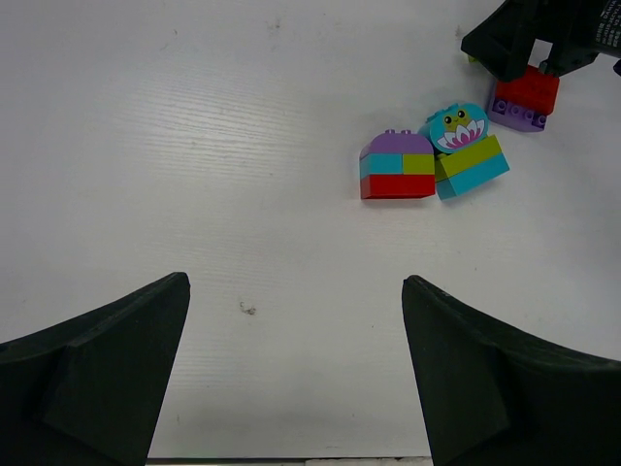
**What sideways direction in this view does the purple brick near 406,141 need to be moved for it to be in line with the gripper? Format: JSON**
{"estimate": "left"}

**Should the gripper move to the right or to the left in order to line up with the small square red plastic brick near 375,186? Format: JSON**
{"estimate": "right"}

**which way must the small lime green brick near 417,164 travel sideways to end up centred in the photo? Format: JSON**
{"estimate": "left"}

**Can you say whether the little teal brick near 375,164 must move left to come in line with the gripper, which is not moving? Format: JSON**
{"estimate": true}

